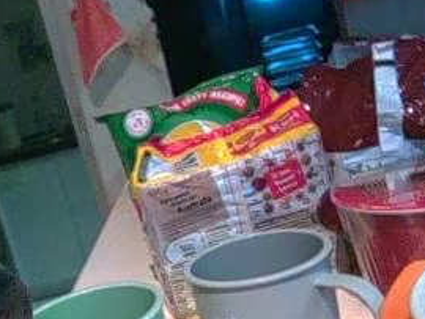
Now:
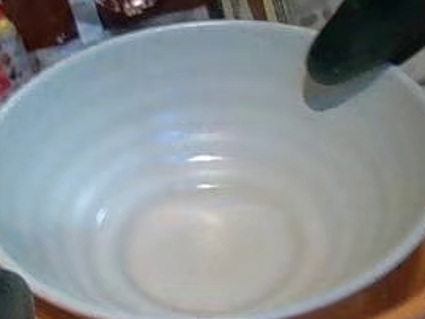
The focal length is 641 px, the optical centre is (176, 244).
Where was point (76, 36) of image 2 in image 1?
[376, 144]
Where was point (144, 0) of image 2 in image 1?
out of view
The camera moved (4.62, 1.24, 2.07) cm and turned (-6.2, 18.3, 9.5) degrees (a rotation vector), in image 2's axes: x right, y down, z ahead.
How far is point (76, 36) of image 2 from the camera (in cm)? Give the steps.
Same point in image 1: (376, 144)
Lens distortion: small
With the camera's turn undone = (376, 144) rotated by (6.2, -18.3, -9.5) degrees = (144, 62)
Shift in x = 144 − 76 = 68 px
Pixels from centre = 144 − 176 = -32 px
Depth = (focal length × move right − pixels from centre × move ahead) ÷ shift = (641 × 4.62 − (-32) × 2.07) ÷ 68 = (2961.42 − (-66.24)) ÷ 68 = 3027.66 ÷ 68 = 44.5 cm
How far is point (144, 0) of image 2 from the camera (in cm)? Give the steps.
Same point in image 1: out of view, so can't triangulate
Estimated depth ≈ 44.0 cm
